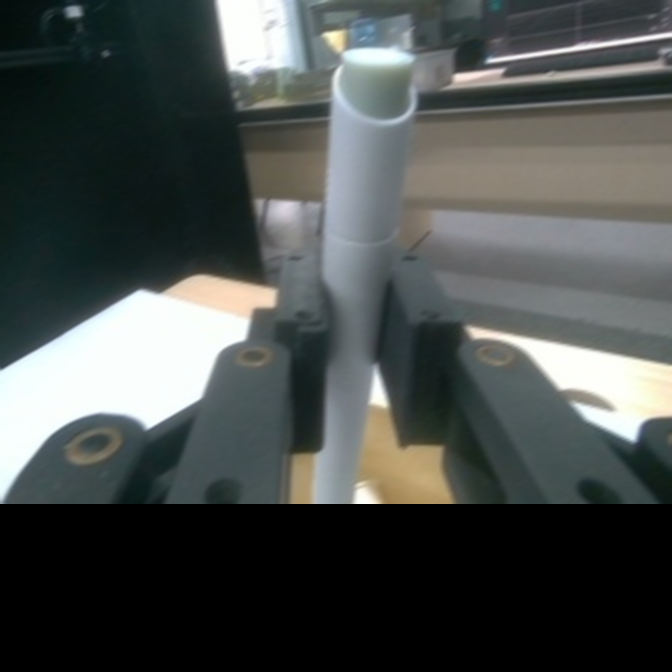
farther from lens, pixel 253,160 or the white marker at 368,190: Pixel 253,160.
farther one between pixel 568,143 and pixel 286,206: Pixel 286,206.
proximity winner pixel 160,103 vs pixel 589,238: Pixel 160,103.
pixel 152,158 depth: 4.2 ft.
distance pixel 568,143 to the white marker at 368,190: 5.2 ft.
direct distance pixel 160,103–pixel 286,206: 6.1 ft.
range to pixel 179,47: 4.1 ft.
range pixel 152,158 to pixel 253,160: 2.5 ft.
